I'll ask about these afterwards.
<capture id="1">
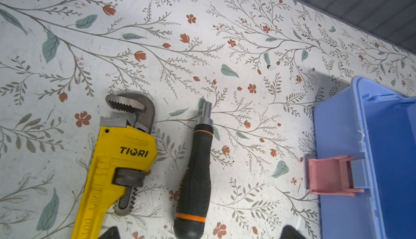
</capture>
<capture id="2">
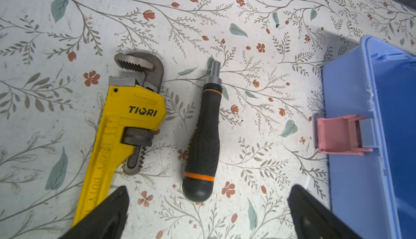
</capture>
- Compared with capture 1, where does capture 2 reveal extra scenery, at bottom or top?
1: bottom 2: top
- 1
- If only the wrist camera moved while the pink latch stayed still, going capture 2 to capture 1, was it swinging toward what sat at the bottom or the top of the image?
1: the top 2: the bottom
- 1
